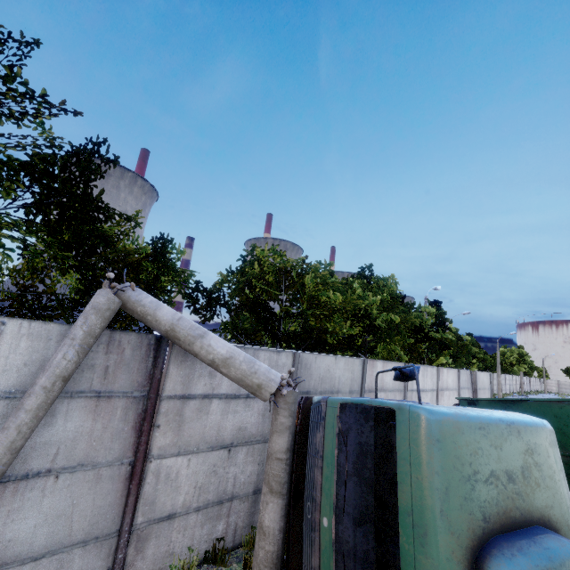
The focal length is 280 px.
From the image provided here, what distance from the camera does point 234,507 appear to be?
534 cm

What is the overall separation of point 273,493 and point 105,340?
3379 millimetres

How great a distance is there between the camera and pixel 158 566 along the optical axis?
443 cm

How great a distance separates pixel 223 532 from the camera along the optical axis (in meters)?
5.18

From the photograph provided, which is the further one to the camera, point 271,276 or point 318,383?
point 271,276

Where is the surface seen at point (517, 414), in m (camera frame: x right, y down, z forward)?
(2.71, 1.51, 3.32)

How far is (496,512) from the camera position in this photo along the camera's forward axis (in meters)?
2.69

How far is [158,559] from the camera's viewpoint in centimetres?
444

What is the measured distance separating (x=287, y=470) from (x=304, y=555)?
981 mm

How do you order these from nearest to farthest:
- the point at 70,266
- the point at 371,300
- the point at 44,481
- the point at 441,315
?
1. the point at 44,481
2. the point at 70,266
3. the point at 371,300
4. the point at 441,315

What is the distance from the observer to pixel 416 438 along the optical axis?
2.93 meters

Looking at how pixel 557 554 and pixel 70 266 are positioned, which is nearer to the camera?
pixel 557 554

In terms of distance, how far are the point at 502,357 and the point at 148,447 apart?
93012mm

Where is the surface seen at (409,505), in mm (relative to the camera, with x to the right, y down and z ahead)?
(1214, 2154, 2785)

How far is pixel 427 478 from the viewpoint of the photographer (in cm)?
276

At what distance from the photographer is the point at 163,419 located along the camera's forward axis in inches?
179

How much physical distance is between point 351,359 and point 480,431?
5.04 m

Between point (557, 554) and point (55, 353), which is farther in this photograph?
point (55, 353)

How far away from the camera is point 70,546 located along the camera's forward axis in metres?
3.78

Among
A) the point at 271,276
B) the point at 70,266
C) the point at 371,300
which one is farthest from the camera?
the point at 371,300

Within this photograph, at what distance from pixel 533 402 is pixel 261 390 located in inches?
155

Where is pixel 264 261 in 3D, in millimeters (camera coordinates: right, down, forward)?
(-688, -776, 9375)

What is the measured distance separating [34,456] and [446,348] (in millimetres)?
19614
